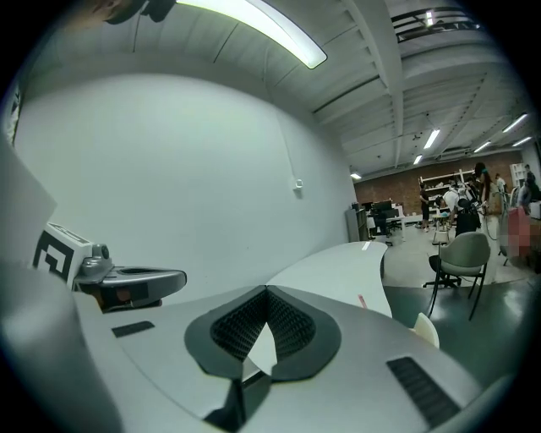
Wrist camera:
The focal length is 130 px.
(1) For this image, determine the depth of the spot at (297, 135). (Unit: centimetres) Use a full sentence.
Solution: The spot at (297, 135) is at a depth of 110 cm.
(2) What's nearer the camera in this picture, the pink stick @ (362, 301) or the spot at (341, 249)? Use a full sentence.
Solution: The pink stick @ (362, 301) and the spot at (341, 249) differ in depth, and the closer of them is the pink stick @ (362, 301).
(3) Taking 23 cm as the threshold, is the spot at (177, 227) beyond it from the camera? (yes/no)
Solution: Yes.
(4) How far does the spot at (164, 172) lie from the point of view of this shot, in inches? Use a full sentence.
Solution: The distance from the camera to the spot at (164, 172) is 17 in.
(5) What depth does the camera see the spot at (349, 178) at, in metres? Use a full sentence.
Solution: The spot at (349, 178) lies at roughly 2.06 m from the camera.
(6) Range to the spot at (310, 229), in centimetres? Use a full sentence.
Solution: From the viewpoint of this photo, the spot at (310, 229) is 104 cm away.
